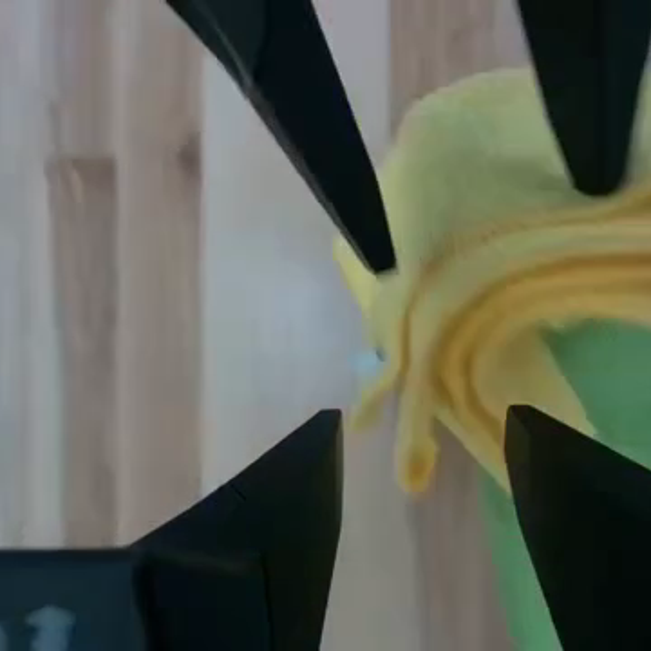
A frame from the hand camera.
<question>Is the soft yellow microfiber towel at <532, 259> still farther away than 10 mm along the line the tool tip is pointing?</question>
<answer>Yes.</answer>
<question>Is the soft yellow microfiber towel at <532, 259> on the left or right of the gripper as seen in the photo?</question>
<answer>right</answer>
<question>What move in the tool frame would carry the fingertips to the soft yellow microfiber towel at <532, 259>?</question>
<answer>Right by 25 mm, then up by 28 mm, then forward by 24 mm.</answer>
